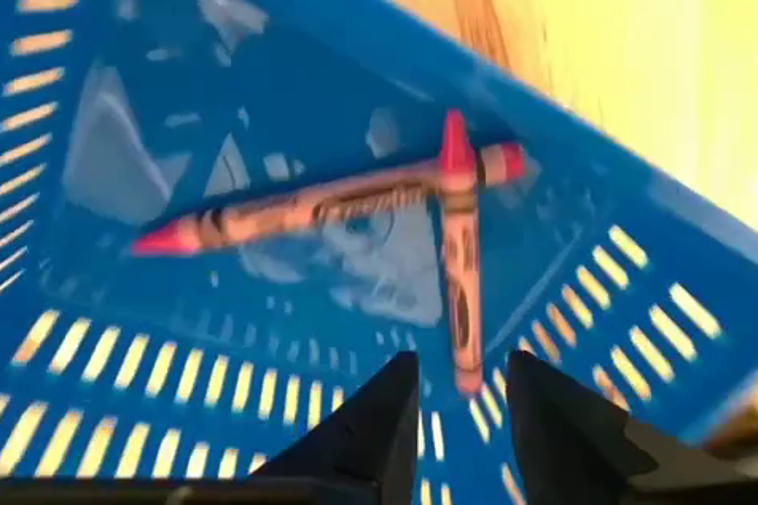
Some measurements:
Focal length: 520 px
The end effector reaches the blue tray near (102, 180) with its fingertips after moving eight centimetres left, four centimetres up and two centimetres forward.
